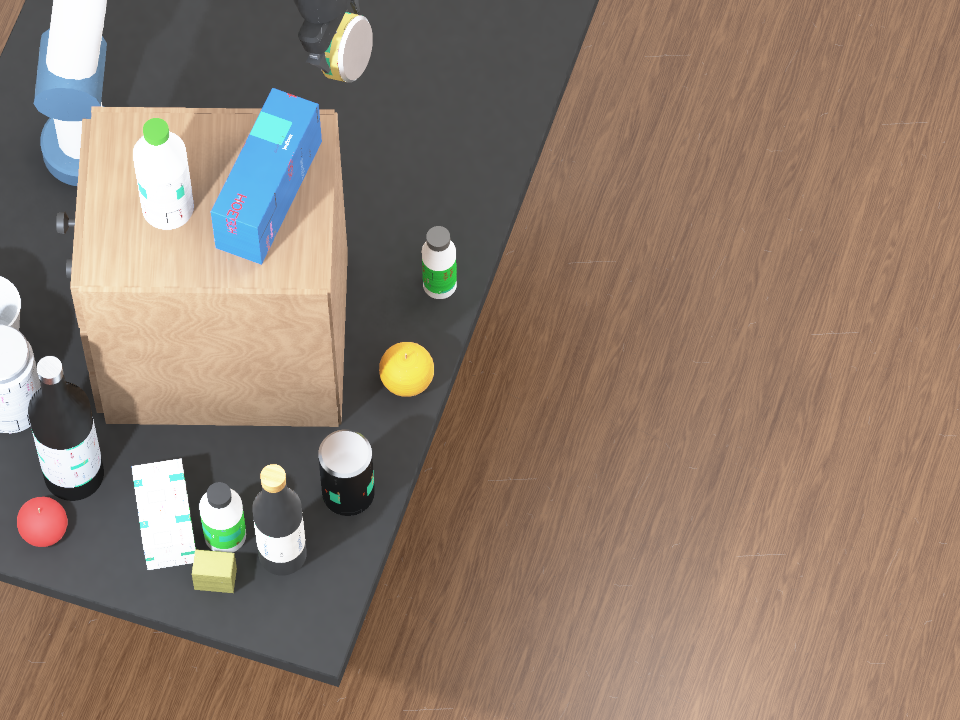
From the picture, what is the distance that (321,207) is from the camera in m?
4.772

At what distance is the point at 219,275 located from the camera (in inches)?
186.27

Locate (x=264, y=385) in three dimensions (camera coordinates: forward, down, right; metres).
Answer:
(4.940, 0.032, -0.267)

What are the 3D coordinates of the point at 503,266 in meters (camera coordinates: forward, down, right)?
(5.885, -0.138, 0.035)

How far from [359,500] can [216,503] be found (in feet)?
0.637

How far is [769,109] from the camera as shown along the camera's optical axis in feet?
19.690

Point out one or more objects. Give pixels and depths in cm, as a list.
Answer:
- bottle (439, 264): 504.1 cm
- block (214, 571): 490.0 cm

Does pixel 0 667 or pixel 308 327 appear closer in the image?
pixel 308 327

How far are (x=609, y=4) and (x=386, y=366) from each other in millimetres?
1241

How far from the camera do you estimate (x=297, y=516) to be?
15.855 ft

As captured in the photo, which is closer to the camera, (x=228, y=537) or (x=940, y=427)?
(x=228, y=537)

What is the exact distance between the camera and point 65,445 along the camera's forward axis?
15.930ft

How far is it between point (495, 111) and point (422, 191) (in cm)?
15.3

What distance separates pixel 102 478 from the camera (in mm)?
5008

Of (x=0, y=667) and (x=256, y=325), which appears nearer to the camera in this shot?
(x=256, y=325)

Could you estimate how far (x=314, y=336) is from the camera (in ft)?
15.804

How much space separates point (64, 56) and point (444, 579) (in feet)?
3.591

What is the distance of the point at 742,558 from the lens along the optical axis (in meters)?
5.673
